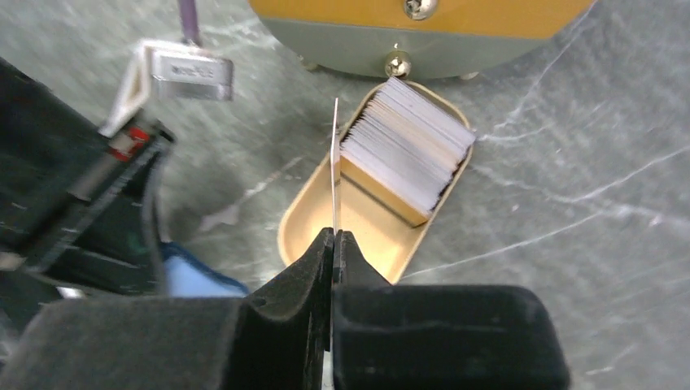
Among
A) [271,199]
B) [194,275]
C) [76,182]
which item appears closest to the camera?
[76,182]

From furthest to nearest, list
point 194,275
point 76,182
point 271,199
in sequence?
point 271,199, point 194,275, point 76,182

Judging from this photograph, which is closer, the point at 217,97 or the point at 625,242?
the point at 217,97

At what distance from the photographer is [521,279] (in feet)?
1.067

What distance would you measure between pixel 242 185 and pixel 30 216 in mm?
163

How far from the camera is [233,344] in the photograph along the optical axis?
0.035 metres

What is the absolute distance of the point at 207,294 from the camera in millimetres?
255

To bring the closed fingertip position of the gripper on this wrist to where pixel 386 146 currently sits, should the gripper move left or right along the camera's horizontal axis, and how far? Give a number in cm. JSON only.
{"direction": "right", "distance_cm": 3.3}

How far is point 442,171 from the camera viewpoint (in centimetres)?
27.5

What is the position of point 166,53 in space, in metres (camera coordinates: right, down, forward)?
(-0.095, -0.072, 0.180)

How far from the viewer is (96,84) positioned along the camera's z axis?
331 millimetres

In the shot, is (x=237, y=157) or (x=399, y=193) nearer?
(x=399, y=193)

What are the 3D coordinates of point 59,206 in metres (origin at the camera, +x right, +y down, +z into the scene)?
(-0.149, 0.007, 0.179)

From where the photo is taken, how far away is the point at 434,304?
0.034 m

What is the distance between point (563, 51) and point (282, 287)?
15.91 inches

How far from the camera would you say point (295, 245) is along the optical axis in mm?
295

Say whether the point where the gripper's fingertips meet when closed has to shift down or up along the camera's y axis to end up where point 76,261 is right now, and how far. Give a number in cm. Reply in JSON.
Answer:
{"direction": "down", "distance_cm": 2.1}

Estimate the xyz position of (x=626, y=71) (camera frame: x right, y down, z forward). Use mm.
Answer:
(289, -128, 365)

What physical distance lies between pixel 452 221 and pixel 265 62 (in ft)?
0.775

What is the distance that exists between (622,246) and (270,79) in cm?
37.6

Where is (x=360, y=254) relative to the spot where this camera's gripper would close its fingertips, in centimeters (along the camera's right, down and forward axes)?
(0.9, 0.1, -3.4)

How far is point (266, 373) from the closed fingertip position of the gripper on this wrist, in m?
0.103

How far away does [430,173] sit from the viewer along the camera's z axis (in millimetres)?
274

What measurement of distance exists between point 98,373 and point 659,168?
1.519 feet

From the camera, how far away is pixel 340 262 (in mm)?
106

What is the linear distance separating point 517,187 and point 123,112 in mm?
322
